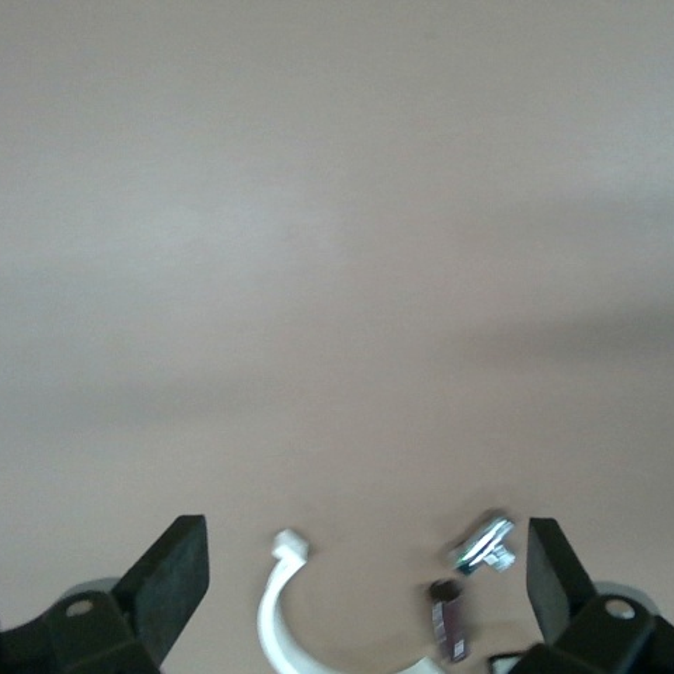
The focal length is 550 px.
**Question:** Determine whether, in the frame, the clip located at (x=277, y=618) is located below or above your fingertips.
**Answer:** below

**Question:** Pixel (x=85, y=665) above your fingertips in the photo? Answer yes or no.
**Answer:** no

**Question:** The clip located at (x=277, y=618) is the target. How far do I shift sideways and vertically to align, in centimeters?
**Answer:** left 10.1 cm, then down 20.9 cm

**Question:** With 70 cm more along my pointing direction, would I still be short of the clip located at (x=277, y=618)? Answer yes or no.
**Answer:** no

